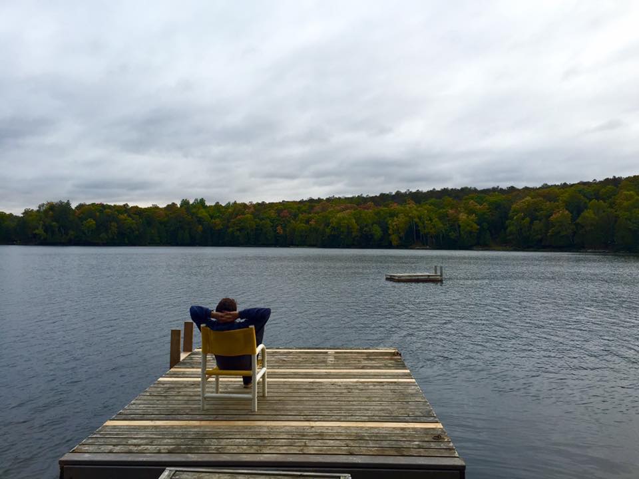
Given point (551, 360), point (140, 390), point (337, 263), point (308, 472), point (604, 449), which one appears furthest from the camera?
point (337, 263)

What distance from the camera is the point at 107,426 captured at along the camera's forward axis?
5.94 metres

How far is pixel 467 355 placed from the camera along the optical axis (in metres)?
15.8

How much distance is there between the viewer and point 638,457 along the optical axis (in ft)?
27.4

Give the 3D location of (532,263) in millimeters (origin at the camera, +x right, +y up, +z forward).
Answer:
(31115, -3555, 69312)

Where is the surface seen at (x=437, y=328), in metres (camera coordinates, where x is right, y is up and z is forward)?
(5.17, -3.89, 20.75)

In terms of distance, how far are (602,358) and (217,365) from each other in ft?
46.3

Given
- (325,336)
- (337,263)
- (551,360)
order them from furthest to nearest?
(337,263) > (325,336) > (551,360)

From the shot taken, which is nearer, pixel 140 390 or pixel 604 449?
pixel 604 449

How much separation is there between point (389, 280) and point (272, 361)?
114ft

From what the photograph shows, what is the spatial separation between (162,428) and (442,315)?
796 inches

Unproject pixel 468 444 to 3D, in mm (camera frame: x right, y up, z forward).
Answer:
(2799, -3847, 8875)

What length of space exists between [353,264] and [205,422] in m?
60.9

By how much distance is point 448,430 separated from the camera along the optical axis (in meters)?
9.50

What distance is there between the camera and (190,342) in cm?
1153

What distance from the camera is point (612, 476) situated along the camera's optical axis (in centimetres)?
773

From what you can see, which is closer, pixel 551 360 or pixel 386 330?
pixel 551 360

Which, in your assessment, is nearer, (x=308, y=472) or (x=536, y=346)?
(x=308, y=472)

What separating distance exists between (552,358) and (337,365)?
990cm

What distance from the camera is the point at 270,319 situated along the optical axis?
72.9 feet

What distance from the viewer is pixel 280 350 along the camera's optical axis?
10.5 metres

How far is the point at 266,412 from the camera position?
6.33 m

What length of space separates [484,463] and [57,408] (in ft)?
29.8
